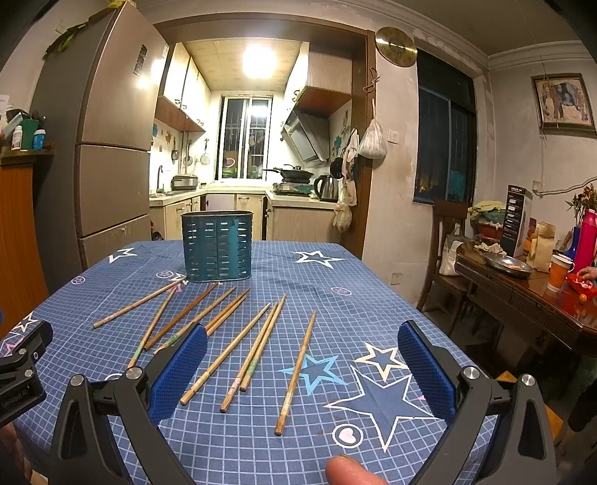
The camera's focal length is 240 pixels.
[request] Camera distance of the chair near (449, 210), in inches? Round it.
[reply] 61in.
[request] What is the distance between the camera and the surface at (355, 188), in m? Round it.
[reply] 1.48m.
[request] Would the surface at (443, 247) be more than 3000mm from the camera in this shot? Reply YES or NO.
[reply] NO.
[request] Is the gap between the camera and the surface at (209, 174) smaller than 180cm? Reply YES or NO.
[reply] NO.
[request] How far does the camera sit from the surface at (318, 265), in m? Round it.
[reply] 0.61m.
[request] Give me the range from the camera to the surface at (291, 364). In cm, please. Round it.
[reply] 26cm.
